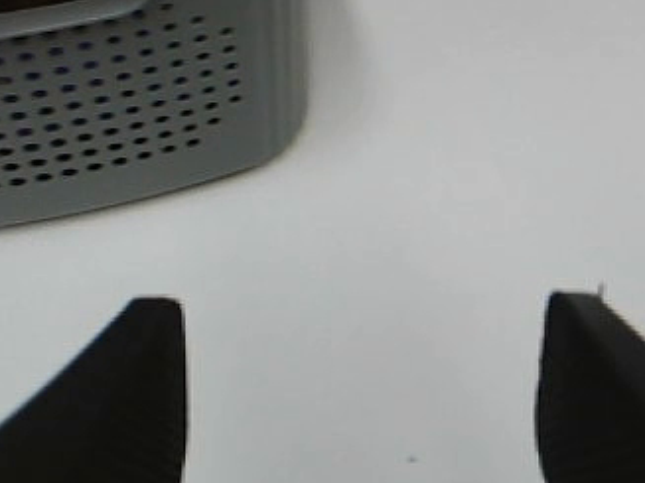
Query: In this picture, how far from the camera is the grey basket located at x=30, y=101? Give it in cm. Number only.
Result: 37.1
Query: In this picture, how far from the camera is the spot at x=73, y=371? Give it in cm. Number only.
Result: 10.0
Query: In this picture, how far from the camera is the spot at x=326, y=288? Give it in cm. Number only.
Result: 42.3
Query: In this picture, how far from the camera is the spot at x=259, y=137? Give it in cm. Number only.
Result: 43.6
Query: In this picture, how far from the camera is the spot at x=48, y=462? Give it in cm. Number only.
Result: 8.4
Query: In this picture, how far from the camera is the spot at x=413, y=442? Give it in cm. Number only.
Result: 38.5
